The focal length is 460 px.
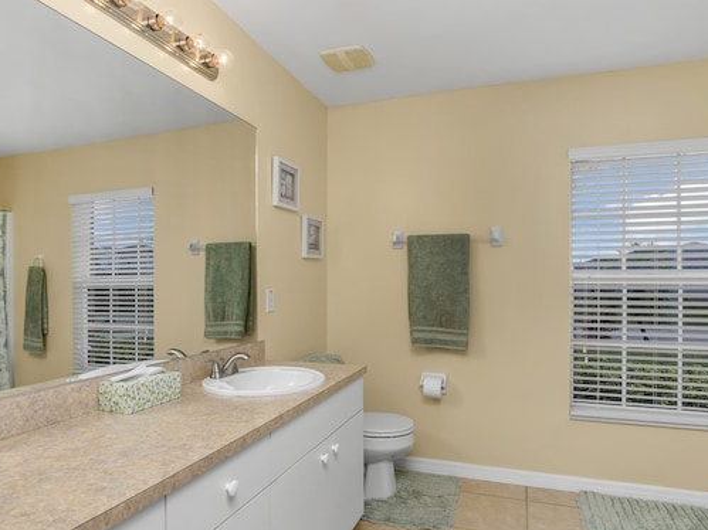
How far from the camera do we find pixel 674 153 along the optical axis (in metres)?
2.54

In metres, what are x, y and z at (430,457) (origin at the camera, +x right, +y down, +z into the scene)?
(0.50, 1.25, 2.96)

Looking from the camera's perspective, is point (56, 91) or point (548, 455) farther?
point (548, 455)

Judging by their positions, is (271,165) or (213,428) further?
(271,165)

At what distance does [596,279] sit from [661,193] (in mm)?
583

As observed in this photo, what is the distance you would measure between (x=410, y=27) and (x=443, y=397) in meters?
2.13

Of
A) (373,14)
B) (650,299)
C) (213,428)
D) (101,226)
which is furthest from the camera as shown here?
(650,299)

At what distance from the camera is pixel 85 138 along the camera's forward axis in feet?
5.01

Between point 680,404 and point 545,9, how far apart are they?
2200 millimetres

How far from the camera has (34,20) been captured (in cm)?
136

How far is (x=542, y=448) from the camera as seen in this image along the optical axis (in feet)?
9.00

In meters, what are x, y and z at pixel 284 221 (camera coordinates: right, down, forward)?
(-0.39, -0.24, 2.64)

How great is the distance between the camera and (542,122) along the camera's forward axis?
9.12ft

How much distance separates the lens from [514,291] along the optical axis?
2807mm

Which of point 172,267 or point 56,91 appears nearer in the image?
point 56,91

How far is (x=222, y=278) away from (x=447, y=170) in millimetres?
1618

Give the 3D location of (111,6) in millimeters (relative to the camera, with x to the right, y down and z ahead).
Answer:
(-794, -847, 1565)

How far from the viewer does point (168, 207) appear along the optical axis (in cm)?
180

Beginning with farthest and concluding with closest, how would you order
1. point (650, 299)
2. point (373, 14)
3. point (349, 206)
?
point (349, 206) > point (650, 299) > point (373, 14)

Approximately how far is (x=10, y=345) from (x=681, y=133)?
316 cm

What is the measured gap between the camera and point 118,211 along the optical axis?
5.35ft

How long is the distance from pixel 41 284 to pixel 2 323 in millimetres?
156

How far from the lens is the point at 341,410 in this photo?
77.5 inches
